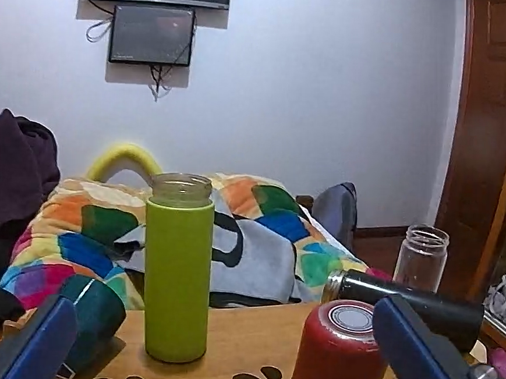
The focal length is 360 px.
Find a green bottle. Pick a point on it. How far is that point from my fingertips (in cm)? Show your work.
Where the fingertips would meet: pixel (225, 288), depth ≈ 13.1 cm
Green bottle: pixel (178, 219), depth ≈ 29.3 cm
Ahead = object depth - fingertip depth = 29.3 - 13.1 = 16.2 cm
Right of the fingertips ≈ -3.9 cm
Down from the fingertips ≈ -1.4 cm
Straight-line distance = √(ahead² + right² + down²) = √(16.2² + (-3.9)² + (-1.4)²) = 16.7 cm
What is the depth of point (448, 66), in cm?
209.9
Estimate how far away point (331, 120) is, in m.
2.002
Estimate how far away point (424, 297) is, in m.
0.368
